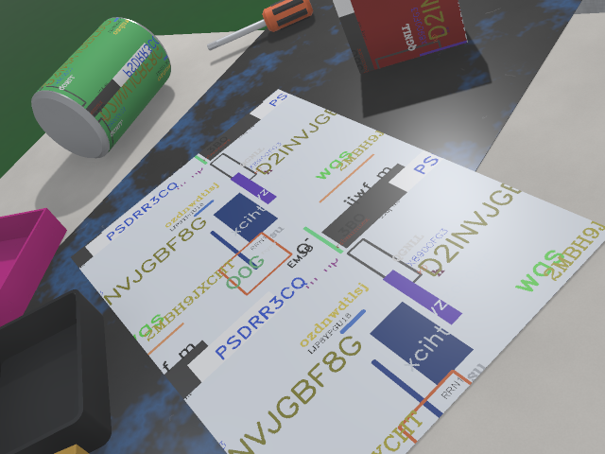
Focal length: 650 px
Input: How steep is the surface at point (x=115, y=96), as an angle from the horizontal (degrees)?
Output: about 81 deg
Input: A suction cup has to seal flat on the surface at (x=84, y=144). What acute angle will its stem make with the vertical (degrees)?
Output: about 90 deg
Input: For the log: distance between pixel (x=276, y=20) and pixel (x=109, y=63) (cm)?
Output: about 15.4 centimetres
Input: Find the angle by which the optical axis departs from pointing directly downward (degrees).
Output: about 49 deg
